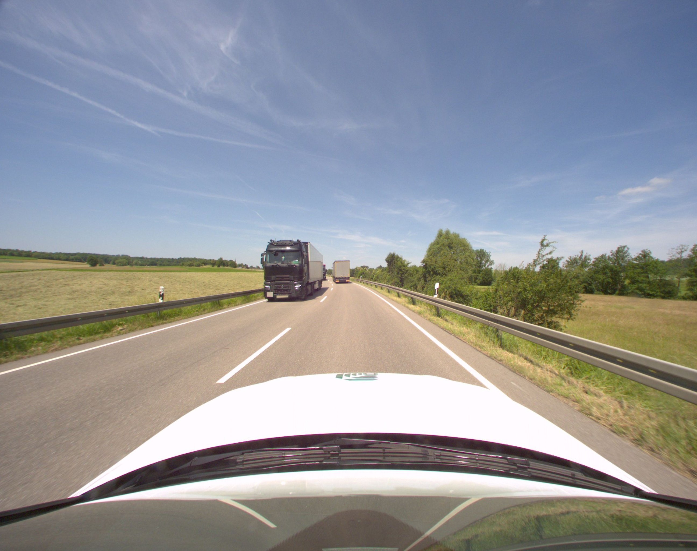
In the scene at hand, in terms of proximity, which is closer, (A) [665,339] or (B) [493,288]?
(B) [493,288]

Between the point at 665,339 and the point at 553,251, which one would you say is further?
the point at 665,339

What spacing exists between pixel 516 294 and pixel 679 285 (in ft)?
366

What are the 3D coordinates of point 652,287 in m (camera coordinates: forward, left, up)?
(79.50, -91.27, -4.12)

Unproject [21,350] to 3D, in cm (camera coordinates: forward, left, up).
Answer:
(538, 685, -155)

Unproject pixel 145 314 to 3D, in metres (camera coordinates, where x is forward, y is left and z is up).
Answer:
(8.88, 7.08, -1.38)

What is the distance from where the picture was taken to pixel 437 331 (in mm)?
7038

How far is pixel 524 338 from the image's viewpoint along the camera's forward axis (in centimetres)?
463

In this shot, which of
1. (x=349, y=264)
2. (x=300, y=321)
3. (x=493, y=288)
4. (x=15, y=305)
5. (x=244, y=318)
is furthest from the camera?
(x=349, y=264)

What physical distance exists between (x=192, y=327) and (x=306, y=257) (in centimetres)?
1052

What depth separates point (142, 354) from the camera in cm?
537

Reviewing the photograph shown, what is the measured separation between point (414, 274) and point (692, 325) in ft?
79.8

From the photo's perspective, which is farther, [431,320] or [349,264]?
[349,264]

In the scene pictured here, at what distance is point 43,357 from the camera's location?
17.0ft

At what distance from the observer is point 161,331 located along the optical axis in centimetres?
756

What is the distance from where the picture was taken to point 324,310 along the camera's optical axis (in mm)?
11567

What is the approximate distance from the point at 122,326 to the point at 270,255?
10025mm

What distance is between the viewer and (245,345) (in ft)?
19.5

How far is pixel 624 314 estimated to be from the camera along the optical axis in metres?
28.7

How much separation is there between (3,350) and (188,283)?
2681 inches

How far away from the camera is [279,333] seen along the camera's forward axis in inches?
276

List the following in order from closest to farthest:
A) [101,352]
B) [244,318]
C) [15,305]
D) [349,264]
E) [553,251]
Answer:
[101,352]
[244,318]
[553,251]
[15,305]
[349,264]

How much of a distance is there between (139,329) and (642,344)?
2258cm
